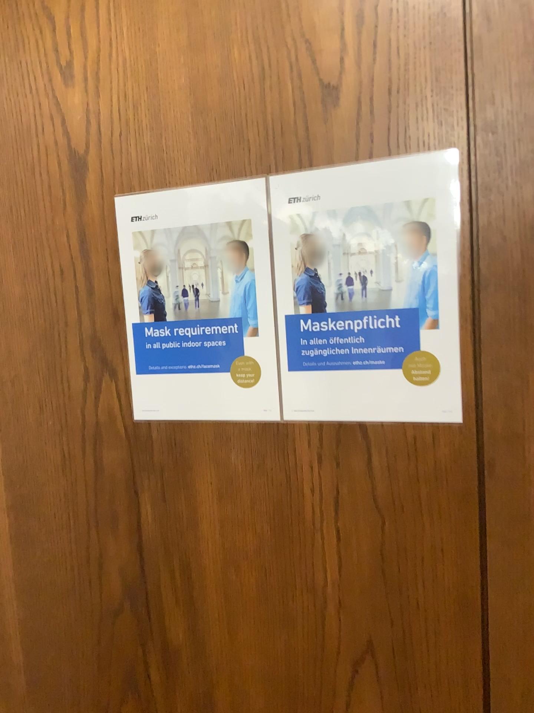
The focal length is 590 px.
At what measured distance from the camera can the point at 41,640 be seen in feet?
2.99

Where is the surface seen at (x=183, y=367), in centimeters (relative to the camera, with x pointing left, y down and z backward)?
(11, 2, -78)

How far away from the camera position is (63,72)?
2.59 feet

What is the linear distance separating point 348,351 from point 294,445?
136 mm

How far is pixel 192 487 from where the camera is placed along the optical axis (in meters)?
0.79

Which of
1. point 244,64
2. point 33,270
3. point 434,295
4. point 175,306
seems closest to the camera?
point 434,295

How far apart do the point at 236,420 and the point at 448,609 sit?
0.34 metres

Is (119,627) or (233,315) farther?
(119,627)

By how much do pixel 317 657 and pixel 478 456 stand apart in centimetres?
34

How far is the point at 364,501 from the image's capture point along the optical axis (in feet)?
2.35

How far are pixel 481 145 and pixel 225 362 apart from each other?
387 mm

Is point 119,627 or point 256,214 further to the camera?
point 119,627

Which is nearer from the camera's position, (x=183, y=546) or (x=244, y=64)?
(x=244, y=64)

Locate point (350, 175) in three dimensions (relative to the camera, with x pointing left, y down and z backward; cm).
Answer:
(-10, -20, -67)

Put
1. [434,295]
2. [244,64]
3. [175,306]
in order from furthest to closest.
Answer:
[175,306], [244,64], [434,295]

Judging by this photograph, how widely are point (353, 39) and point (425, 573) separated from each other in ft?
2.02

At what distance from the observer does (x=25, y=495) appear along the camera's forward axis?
2.91 ft

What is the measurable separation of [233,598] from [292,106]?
2.06 feet

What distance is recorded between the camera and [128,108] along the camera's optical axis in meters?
0.76

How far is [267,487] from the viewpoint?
75 centimetres

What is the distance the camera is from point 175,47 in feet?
2.39

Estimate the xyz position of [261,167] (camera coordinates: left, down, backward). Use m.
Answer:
(0.01, -0.22, -0.71)

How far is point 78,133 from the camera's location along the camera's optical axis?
2.59 ft
